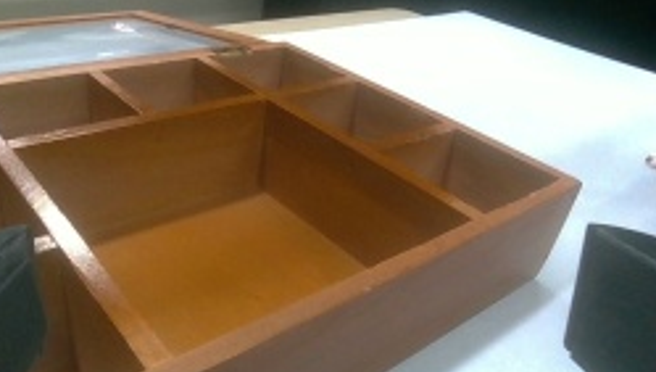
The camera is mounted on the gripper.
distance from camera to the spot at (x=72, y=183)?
~22 cm

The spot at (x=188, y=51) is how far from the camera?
~32 cm

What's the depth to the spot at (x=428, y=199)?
~22 cm

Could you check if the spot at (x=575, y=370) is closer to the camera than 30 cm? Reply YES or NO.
YES

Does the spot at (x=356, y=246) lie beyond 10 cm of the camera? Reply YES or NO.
YES

